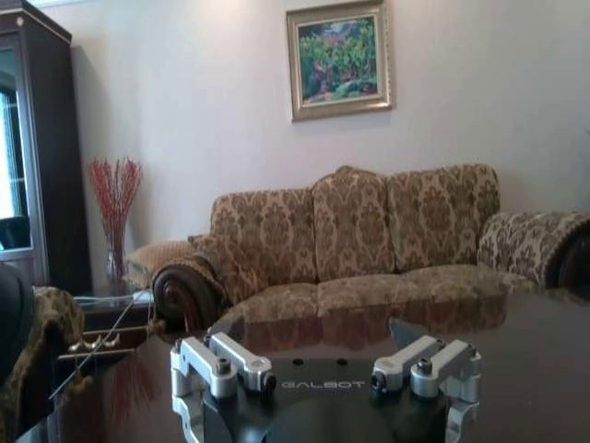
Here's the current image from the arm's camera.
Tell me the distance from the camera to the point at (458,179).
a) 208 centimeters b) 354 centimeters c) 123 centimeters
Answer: a
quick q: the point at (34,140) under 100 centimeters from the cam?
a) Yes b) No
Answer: b
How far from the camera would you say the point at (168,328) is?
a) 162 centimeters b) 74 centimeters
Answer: a
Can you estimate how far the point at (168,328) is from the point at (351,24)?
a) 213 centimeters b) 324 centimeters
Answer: a
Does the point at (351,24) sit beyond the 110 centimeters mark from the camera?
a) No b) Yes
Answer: b
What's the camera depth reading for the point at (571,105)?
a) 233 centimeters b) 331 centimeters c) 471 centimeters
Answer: a
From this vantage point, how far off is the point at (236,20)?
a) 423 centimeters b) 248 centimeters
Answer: b
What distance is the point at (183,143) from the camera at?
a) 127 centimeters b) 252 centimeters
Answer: b
